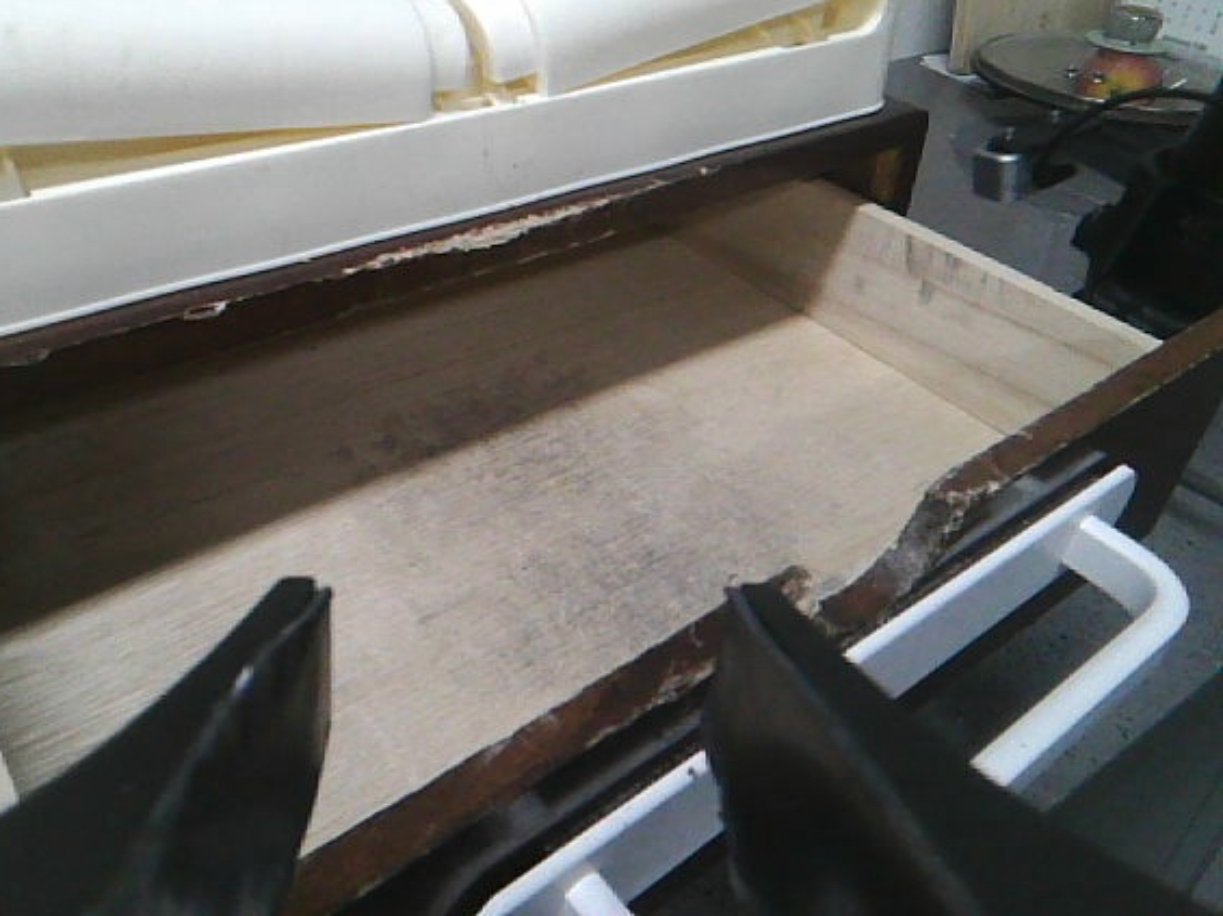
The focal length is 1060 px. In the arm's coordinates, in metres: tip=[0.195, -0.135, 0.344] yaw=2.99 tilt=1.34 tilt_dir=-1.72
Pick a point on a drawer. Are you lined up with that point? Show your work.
Drawer: pixel (527, 466)
Going straight down, the gripper lands: below the picture
Gap right in the picture ≈ 0.004 m
Gap up in the picture ≈ 0.181 m
Picture right, in the arm's axes = (cos(yaw), sin(yaw)) = (cos(2.99), sin(2.99)) = (-0.989, 0.151)
Picture up, in the arm's axes = (-sin(yaw), cos(yaw)) = (-0.151, -0.989)
Move = gap right · picture right + gap up · picture up = 0.004 · (-0.989, 0.151) + 0.181 · (-0.151, -0.989) = (-0.031, -0.178) m
Target = tip + move = (0.195, -0.135) + (-0.031, -0.178) = (0.164, -0.313) m
Distance to move = √((-0.031)² + (-0.178)²) = 0.181 m
Lined up (within 0.02 m)? 0.181 ≥ 0.02, so no
